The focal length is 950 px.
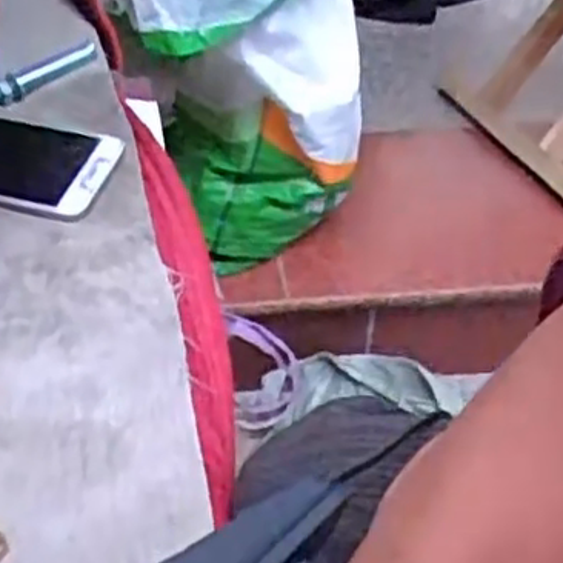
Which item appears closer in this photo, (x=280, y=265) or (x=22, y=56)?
(x=22, y=56)

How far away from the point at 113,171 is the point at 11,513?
0.720 ft

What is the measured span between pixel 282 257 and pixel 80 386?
527 millimetres

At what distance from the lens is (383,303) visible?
0.923m

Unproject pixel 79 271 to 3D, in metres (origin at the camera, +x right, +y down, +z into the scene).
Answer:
(-0.099, -0.005, 0.467)

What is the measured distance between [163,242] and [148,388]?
0.103 metres

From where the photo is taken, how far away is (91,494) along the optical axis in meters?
0.379

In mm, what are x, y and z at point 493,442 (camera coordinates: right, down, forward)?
(70, 54, 317)

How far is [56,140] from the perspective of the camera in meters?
0.562

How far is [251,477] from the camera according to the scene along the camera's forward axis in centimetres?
38.4

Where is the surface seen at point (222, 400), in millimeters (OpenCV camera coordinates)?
(-27, 54, 433)

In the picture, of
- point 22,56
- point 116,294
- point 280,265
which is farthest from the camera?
point 280,265

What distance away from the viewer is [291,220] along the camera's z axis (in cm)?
92.2

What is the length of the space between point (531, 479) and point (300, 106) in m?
0.572

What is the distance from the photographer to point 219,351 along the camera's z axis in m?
0.455

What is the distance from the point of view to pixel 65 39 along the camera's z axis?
626mm

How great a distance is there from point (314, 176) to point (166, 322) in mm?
466

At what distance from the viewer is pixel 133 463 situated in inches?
15.35

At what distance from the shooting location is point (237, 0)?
0.758 metres

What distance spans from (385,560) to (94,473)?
146 millimetres

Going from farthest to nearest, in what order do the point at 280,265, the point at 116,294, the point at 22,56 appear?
the point at 280,265 → the point at 22,56 → the point at 116,294
